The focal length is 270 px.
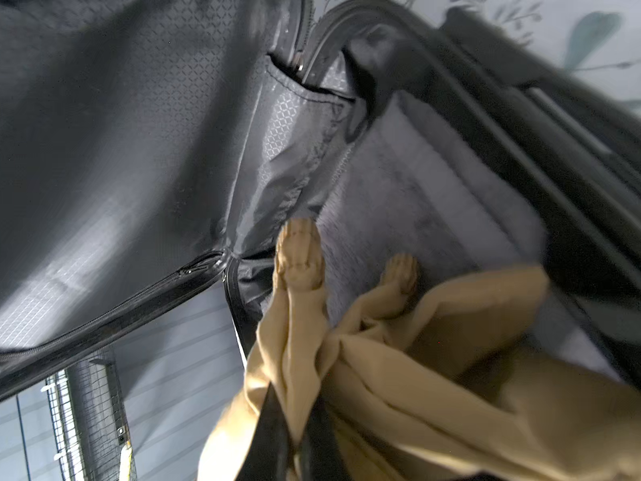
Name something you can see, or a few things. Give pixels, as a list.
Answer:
- tan garment (423, 354)

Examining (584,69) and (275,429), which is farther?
(584,69)

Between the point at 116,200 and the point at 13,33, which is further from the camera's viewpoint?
the point at 116,200

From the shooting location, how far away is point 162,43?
0.450 feet

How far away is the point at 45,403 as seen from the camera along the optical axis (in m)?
0.493

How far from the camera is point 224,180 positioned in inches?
10.22

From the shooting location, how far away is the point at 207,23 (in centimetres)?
14.5

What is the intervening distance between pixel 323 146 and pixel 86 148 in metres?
0.170

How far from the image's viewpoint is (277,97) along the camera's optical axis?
0.644ft

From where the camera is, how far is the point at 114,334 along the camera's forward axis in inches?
12.09

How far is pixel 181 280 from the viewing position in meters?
0.351

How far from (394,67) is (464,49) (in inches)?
1.54

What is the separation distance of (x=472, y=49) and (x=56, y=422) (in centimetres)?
81.3

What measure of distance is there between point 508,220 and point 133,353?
2.466 feet

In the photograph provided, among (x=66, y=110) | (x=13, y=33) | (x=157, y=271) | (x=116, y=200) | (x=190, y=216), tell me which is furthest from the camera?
(x=157, y=271)

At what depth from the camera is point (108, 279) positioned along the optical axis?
252 mm

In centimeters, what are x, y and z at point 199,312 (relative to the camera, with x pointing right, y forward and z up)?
(-33.2, 70.9, -18.2)

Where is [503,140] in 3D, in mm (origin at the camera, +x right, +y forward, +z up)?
(75, 119, 39)
